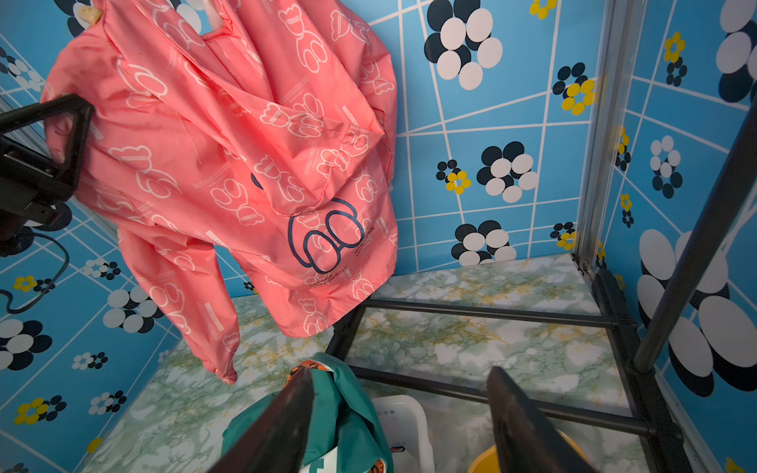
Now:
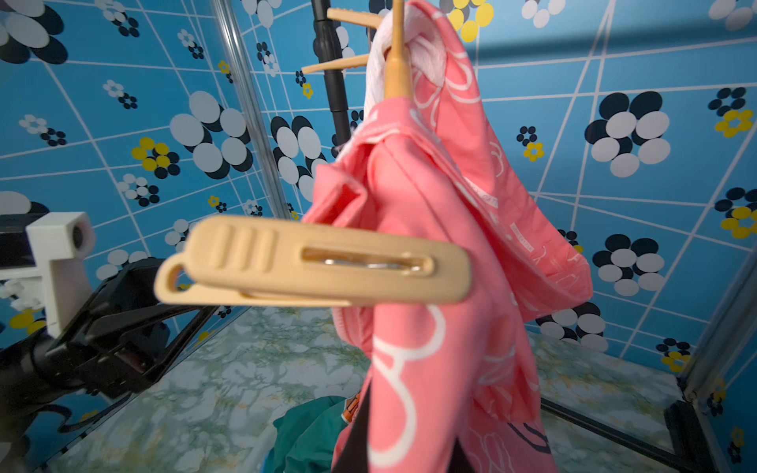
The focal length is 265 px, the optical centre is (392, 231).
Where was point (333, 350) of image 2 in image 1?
[260, 382]
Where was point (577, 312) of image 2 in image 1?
[483, 233]
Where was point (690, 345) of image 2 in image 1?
[573, 222]
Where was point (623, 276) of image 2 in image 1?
[506, 184]
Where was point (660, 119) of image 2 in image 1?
[483, 16]
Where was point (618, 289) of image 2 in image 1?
[506, 198]
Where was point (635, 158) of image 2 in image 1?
[477, 65]
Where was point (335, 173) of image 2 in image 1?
moved
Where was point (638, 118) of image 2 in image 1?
[465, 22]
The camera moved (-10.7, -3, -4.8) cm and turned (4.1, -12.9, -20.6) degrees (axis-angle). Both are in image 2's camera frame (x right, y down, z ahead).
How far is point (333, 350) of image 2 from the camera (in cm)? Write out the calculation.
Match in image 1: (260, 382)
Lens distortion: small, but non-square pixels can throw off triangulation
Depth ≈ 69.3 cm
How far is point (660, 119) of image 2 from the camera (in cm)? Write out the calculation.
Match in image 1: (483, 16)
Lens distortion: small, but non-square pixels can throw off triangulation
Depth ≈ 43.5 cm
